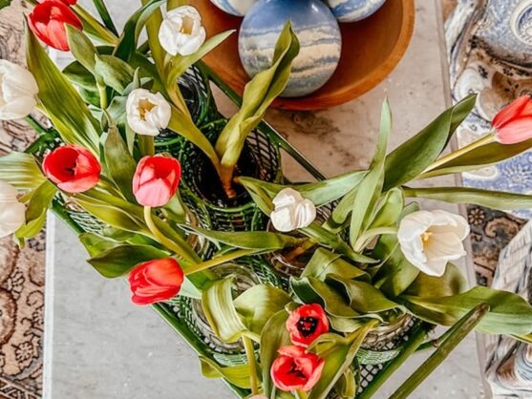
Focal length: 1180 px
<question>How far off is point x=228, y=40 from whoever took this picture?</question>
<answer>about 4 feet</answer>
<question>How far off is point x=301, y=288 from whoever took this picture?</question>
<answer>about 3 feet</answer>
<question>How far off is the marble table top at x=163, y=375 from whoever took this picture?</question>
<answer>about 4 feet</answer>
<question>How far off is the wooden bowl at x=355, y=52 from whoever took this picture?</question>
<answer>about 4 feet</answer>
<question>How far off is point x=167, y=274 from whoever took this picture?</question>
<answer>about 3 feet</answer>
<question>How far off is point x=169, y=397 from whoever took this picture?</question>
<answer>about 4 feet</answer>
